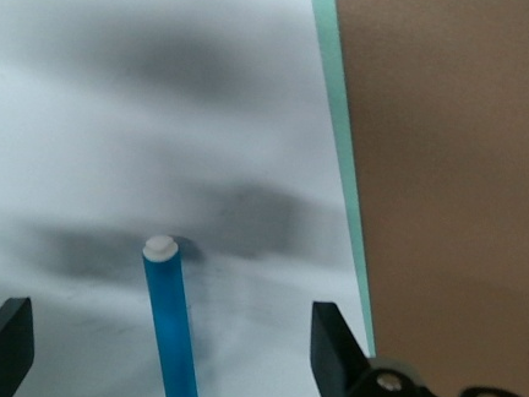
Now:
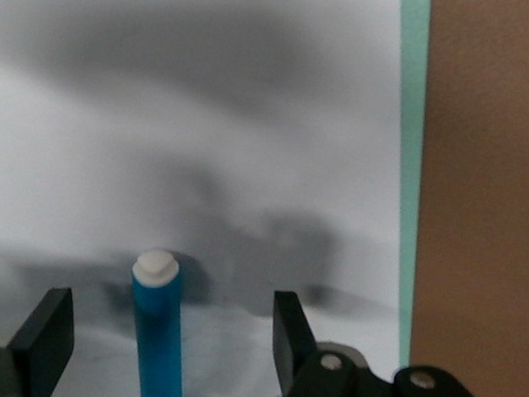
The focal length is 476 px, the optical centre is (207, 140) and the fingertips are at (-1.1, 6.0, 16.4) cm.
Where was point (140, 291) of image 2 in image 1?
[149, 264]
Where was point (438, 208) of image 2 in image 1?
[372, 180]
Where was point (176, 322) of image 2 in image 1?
[181, 287]
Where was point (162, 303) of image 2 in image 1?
[168, 272]
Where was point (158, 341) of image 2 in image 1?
[167, 306]
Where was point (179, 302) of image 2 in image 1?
[181, 271]
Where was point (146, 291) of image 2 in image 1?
[153, 264]
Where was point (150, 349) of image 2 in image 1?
[161, 315]
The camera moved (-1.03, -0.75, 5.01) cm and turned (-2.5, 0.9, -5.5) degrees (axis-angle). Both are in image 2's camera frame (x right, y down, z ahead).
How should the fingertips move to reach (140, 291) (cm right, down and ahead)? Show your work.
Same point in image 1: (149, 264)
Lens distortion: small
Corrected for the turn = (149, 264) rotated by (2.5, -0.9, 5.5) degrees = (131, 236)
Shift in y = 236 - 291 = -55 px
Pixels from centre = 236 - 140 = 96 px
Depth = (focal length * move down - pixels from centre * move ahead) / shift = (476 * (-0.75) - 96 * 5.01) / (-55) = (-357 - 480.96) / (-55) = -837.96 / (-55) = 15.2 cm
Right of the camera = (x - centre x) * depth / focal length = (140 - 207) * 15.2 / 476 = -2.1 cm
Down from the camera = (y - centre y) * depth / focal length = (291 - 140) * 15.2 / 476 = 4.8 cm
Offset = (right, down, depth) - fingertips = (-2.1, 4.8, 15.2) - (-1.1, 6.0, 16.4) = (-1.0, -1.2, -1.2) cm
Between the fingers? maybe
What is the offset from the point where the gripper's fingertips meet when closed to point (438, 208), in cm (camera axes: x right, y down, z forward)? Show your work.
Same point in image 1: (372, 180)
Lens distortion: small
Corrected for the turn = (372, 180) rotated by (2.5, -0.9, 5.5) degrees = (360, 174)
Shift in x = 360 - 438 = -78 px
Pixels from centre = 360 - 207 = 153 px
Depth = (focal length * move right - pixels from centre * move ahead) / shift = (476 * (-1.03) - 153 * 5.01) / (-78) = (-490.28 - 766.53) / (-78) = -1256.81 / (-78) = 16.1 cm
Right of the camera = (x - centre x) * depth / focal length = (438 - 207) * 16.1 / 476 = 7.8 cm
Down from the camera = (y - centre y) * depth / focal length = (208 - 140) * 16.1 / 476 = 2.3 cm
Offset = (right, down, depth) - fingertips = (7.8, 2.3, 16.1) - (-1.1, 6.0, 16.4) = (8.9, -3.7, -0.3) cm
Between the fingers? no
